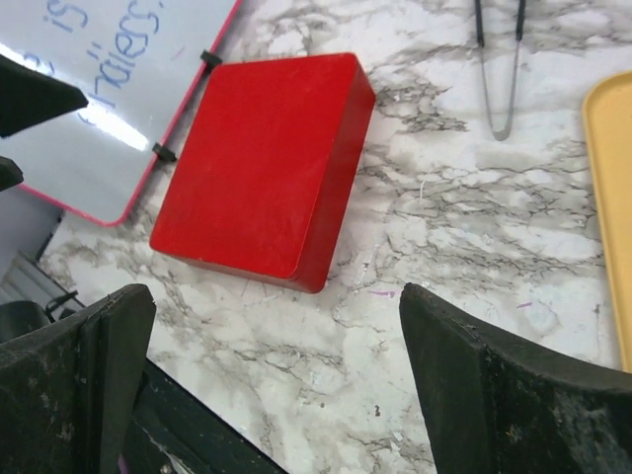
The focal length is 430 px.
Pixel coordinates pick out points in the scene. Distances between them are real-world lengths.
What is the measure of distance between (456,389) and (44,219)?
0.792m

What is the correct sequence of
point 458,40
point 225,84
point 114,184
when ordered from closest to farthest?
point 458,40
point 225,84
point 114,184

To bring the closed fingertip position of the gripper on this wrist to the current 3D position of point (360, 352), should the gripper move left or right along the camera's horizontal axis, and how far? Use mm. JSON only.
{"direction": "right", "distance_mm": 56}

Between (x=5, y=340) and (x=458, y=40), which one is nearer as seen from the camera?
(x=5, y=340)

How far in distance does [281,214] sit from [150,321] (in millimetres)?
275

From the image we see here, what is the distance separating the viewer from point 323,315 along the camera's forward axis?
0.437m

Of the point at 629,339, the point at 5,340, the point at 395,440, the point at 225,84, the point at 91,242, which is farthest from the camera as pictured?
the point at 91,242

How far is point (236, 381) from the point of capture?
45.2cm

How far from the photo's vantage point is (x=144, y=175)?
23.13 inches

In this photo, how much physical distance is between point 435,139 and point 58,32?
0.501 m

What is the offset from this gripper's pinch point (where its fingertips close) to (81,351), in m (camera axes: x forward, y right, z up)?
(-0.052, -0.041, -0.007)

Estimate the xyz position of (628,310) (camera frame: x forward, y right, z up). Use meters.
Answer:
(0.334, 0.234, -0.055)

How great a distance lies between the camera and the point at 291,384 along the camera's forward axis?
1.395ft

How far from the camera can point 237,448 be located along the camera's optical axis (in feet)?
1.397

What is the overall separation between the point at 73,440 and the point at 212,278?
0.422m

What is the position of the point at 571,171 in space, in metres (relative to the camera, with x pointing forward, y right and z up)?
(0.387, 0.223, 0.058)

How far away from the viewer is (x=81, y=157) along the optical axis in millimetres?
558

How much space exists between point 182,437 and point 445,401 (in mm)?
431

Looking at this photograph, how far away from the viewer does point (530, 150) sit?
407 mm

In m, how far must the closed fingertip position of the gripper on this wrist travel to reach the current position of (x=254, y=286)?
0.340

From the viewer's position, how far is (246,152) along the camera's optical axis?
18.23 inches

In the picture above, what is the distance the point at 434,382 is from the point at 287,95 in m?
0.404

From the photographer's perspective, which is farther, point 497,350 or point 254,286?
point 254,286

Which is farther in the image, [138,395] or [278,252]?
[138,395]

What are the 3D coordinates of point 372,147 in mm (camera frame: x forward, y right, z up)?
(478, 62, 99)

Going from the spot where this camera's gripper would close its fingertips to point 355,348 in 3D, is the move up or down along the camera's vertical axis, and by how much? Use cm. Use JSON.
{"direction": "down", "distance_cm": 8.6}

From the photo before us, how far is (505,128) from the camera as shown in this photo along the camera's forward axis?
1.389 ft
